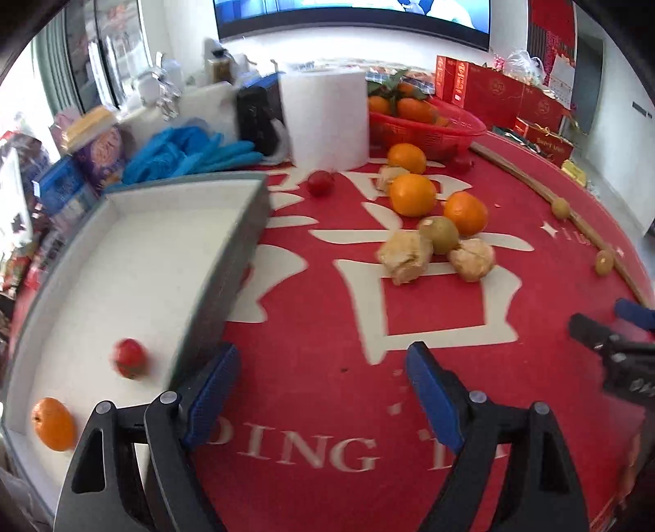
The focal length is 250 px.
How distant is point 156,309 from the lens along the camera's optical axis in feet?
0.467

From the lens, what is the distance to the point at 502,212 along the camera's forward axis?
0.618ft

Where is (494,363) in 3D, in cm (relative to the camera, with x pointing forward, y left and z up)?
(11.1, -9.7, -4.7)

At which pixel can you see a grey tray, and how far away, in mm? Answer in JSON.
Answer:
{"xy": [242, 249], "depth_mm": 146}

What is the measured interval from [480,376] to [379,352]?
2.33 inches

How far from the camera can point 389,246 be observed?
0.140m

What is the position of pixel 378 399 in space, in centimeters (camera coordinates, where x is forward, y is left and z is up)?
(10.8, -2.7, -5.7)

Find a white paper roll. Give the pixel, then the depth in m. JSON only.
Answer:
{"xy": [325, 119], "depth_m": 0.186}

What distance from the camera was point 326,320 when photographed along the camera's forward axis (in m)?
0.136

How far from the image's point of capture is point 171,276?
0.520 feet

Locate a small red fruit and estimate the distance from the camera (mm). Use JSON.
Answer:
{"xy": [130, 358], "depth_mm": 101}

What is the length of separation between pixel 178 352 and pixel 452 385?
10.7 cm

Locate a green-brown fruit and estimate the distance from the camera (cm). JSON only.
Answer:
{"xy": [439, 234], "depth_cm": 14.3}

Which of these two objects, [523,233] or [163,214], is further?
[163,214]

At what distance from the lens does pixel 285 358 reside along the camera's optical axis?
0.407 ft

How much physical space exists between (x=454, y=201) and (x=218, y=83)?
255mm

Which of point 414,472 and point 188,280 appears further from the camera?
point 188,280

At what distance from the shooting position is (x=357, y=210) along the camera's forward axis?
0.627 ft

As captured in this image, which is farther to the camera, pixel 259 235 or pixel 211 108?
pixel 211 108

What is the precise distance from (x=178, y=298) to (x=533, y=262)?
0.269 metres

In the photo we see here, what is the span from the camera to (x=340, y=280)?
0.152 meters
